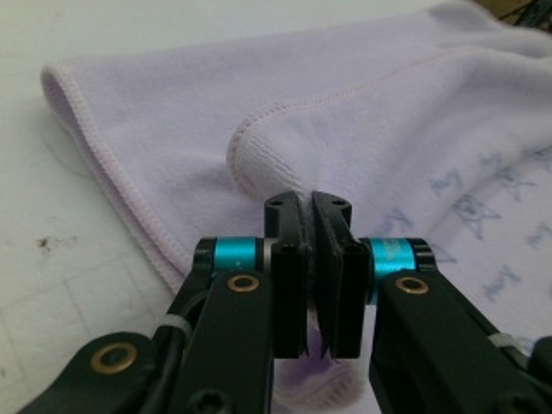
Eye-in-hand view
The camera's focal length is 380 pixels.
Query: How much distance separates the camera from the cloth at [273, 163] in centimeters? Number only.
Result: 12
Query: Depth of the surface at [290, 54] from the viewer in centimeters? Number only.
Result: 24
Query: i need the depth for the surface at [280, 159]
Measure in centimeters. Number only.
Result: 12
Query: distance camera the surface at [544, 232]
Measure in centimeters. Number only.
Result: 22
Query: Distance of the surface at [85, 159] from the lens in centimeters? Number only.
Result: 16
Query: distance from camera to the surface at [421, 233] in centimeters? Number only.
Result: 18
